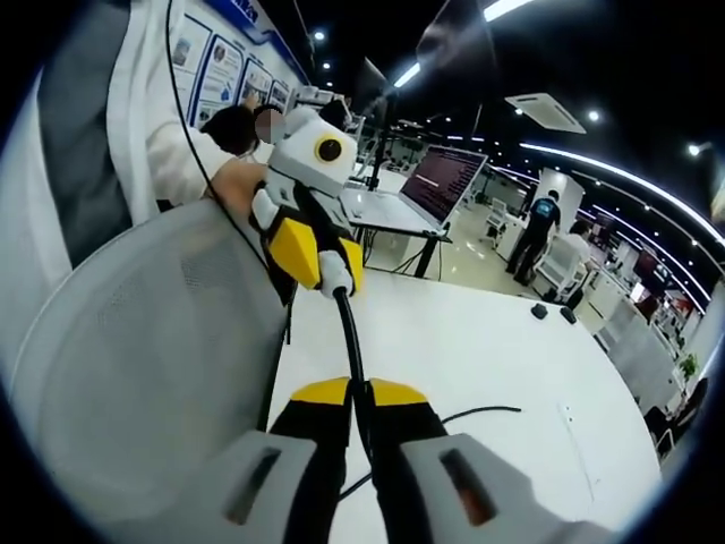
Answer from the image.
Depth estimate for point 230,308, please. Tell me briefly.
=> Approximately 10.6 inches.
Compute the depth of point 257,338 in camera coordinates. Answer in a sentence.
=> It's 12.5 inches away.
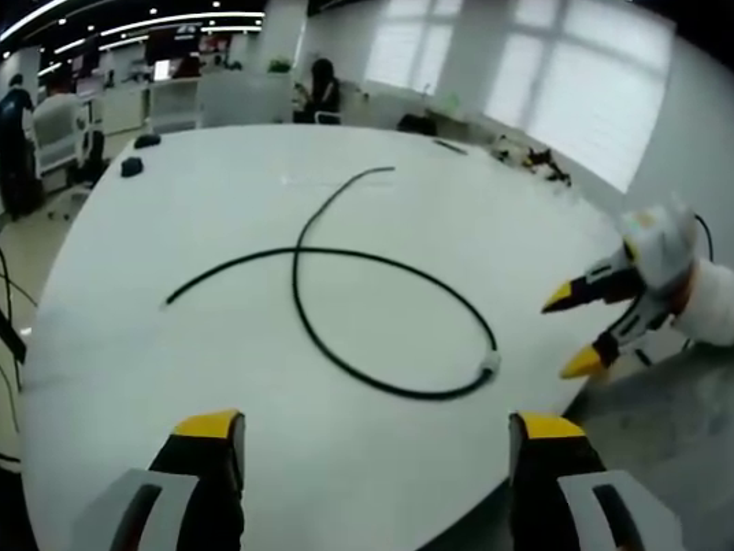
Depth estimate for the gland @ 488,365, please. Tell me briefly.
=> Approximately 11.0 inches.
Compute the depth of point 249,159 in camera coordinates. Answer in a sentence.
=> It's 24.6 inches away.
